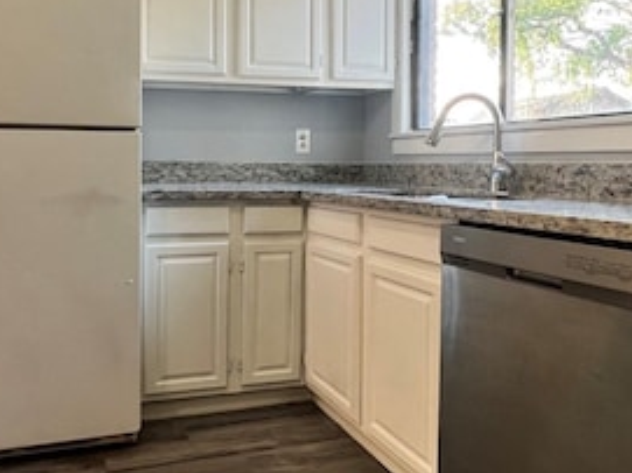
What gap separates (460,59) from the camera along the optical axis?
272 cm

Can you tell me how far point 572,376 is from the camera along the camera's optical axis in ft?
4.24

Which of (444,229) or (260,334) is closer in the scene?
(444,229)

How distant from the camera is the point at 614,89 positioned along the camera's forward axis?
2023 millimetres

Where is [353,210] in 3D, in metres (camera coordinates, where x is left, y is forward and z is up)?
(-0.11, 2.12, 0.10)

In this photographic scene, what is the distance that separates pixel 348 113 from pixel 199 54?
94 cm

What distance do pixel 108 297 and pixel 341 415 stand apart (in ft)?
3.12

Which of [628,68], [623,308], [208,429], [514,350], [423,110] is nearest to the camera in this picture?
[623,308]

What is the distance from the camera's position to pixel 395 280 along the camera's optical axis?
191cm

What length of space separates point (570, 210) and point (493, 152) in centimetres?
91

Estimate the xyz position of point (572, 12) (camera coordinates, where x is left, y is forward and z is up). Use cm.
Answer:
(-86, 217, 78)

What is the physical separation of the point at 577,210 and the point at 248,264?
50.5 inches

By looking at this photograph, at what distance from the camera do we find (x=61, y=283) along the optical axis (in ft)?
6.39

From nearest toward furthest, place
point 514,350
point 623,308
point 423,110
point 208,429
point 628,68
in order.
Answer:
point 623,308 → point 514,350 → point 628,68 → point 208,429 → point 423,110

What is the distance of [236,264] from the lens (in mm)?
2389

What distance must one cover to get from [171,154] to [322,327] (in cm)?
110

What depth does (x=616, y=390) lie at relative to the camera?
1206mm

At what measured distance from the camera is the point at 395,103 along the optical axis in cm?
296

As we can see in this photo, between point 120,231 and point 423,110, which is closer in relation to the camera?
point 120,231

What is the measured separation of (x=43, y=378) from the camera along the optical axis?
196 centimetres

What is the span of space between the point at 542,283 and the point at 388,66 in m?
1.82

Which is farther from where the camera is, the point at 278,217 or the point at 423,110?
the point at 423,110

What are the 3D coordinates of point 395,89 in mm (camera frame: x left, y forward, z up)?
(-357, 2955, 719)
